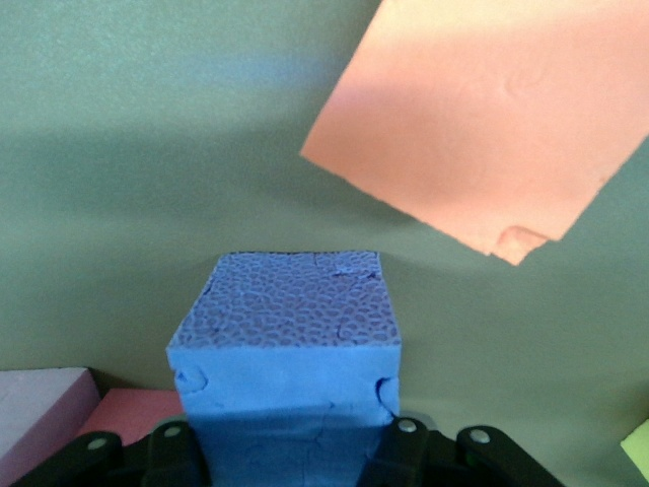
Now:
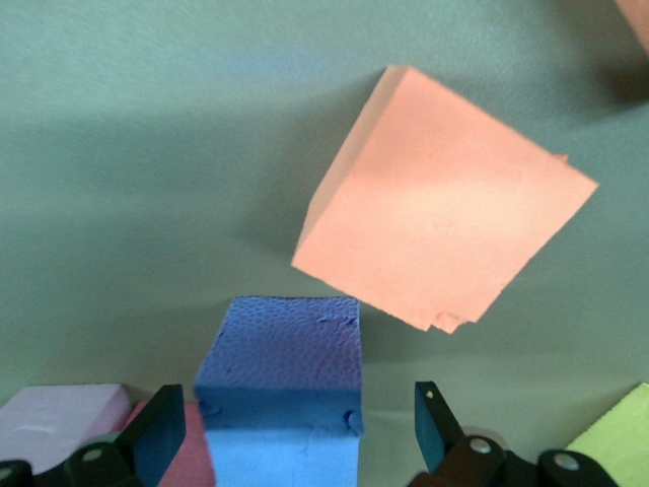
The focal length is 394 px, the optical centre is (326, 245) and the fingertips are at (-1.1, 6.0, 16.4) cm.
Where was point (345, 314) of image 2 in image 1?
[363, 267]
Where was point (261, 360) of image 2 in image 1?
[259, 318]
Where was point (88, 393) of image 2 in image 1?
[46, 378]
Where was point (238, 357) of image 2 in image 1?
[229, 315]
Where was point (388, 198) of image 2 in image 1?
[443, 39]
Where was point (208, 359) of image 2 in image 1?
[188, 319]
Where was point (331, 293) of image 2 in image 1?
[344, 245]
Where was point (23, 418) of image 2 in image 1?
out of view
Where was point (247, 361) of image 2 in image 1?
[241, 319]
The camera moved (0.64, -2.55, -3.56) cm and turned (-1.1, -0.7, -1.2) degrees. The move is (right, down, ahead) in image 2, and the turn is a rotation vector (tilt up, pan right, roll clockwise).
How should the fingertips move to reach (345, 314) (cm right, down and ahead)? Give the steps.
Match in image 1: (363, 267)
Lens distortion: small
Without the rotation = (363, 267) rotated by (1.1, 0.7, 1.2) degrees = (367, 260)
Disparity in y = 260 - 314 = -54 px
Pixels from centre = 260 - 245 = 15 px
Depth = (focal length * move down - pixels from centre * move ahead) / disparity = (394 * (-2.55) - 15 * (-3.56)) / (-54) = (-1004.7 - (-53.4)) / (-54) = -951.3 / (-54) = 17.6 cm
Right of the camera = (x - centre x) * depth / focal length = (345 - 326) * 17.6 / 394 = 0.8 cm
Down from the camera = (y - centre y) * depth / focal length = (314 - 245) * 17.6 / 394 = 3.1 cm
From the fingertips = (right, down, depth) - fingertips = (0.8, 3.1, 17.6) - (-1.1, 6.0, 16.4) = (1.9, -2.9, 1.2) cm
Between the fingers? no
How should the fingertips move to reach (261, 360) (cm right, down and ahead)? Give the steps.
Match in image 1: (259, 318)
Lens distortion: small
Without the rotation = (259, 318) rotated by (1.1, 0.7, 1.2) degrees = (263, 309)
Disparity in y = 309 - 360 = -51 px
Pixels from centre = 309 - 245 = 64 px
Depth = (focal length * move down - pixels from centre * move ahead) / disparity = (394 * (-2.55) - 64 * (-3.56)) / (-51) = (-1004.7 - (-227.84)) / (-51) = -776.86 / (-51) = 15.2 cm
Right of the camera = (x - centre x) * depth / focal length = (261 - 326) * 15.2 / 394 = -2.5 cm
Down from the camera = (y - centre y) * depth / focal length = (360 - 245) * 15.2 / 394 = 4.4 cm
From the fingertips = (right, down, depth) - fingertips = (-2.5, 4.4, 15.2) - (-1.1, 6.0, 16.4) = (-1.4, -1.6, -1.2) cm
Between the fingers? maybe
